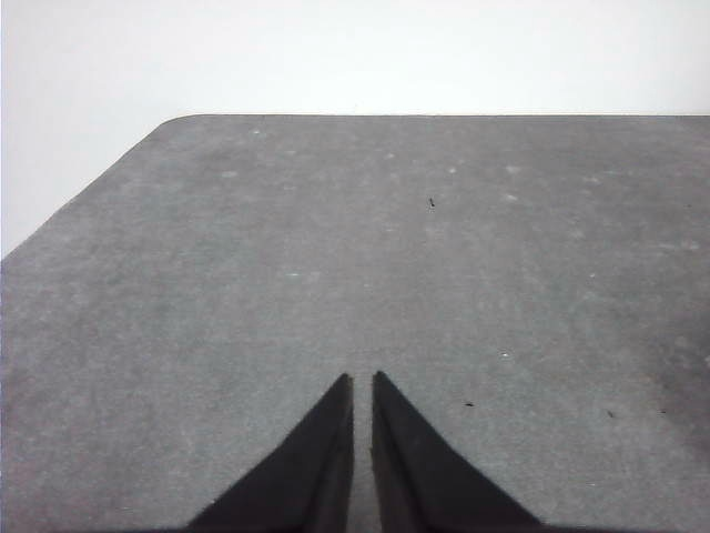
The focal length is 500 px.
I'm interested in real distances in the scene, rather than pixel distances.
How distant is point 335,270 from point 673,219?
30.2cm

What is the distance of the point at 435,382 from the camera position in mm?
283

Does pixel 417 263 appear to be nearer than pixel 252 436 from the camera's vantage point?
No

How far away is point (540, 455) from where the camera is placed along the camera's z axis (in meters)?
0.243

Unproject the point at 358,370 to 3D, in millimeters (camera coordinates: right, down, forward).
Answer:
(-3, 60, 291)

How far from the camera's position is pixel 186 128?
0.668 metres

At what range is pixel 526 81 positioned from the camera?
26.75 inches

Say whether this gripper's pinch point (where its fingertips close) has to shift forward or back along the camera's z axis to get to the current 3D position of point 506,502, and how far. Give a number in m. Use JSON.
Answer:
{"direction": "back", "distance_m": 0.051}

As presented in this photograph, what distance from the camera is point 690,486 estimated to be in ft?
0.749

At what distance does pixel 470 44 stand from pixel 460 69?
0.103 feet

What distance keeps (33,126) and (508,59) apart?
661mm

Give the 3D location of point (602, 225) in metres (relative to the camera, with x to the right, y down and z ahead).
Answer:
(0.205, -0.035, 0.434)

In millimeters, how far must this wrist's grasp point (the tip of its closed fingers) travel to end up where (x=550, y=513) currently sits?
146

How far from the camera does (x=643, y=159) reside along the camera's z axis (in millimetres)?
563

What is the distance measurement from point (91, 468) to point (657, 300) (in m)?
0.353

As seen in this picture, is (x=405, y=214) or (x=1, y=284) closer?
(x=1, y=284)

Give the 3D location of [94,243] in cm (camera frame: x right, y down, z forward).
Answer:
(-22.0, -1.9, 41.5)

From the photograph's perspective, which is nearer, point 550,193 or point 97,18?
point 550,193

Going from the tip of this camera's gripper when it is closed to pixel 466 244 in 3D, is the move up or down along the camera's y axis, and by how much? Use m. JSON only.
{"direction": "up", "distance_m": 0.048}

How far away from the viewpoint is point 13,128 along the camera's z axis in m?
0.714

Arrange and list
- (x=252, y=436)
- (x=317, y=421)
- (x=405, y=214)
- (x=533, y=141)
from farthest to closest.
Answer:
1. (x=533, y=141)
2. (x=405, y=214)
3. (x=252, y=436)
4. (x=317, y=421)

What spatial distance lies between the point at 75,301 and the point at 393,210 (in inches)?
10.39

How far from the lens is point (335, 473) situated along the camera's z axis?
9.2cm

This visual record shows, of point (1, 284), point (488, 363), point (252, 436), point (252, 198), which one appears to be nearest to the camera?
point (252, 436)

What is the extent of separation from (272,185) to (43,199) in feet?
1.574

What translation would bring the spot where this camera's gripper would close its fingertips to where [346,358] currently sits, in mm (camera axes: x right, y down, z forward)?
(-11, 24, 176)

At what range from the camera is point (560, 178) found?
52.0 cm
